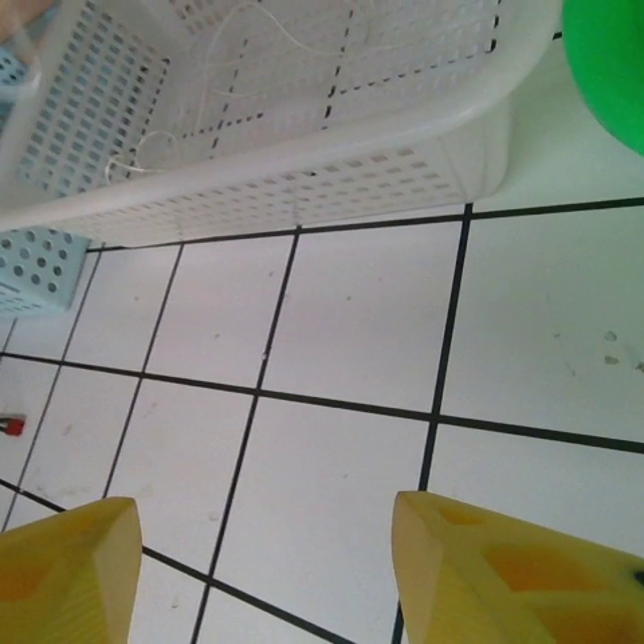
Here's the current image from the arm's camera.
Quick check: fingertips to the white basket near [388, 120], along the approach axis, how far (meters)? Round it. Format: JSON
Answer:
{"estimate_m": 0.11}
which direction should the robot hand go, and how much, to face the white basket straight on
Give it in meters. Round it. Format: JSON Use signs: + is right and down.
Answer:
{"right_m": 0.04, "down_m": -0.06}
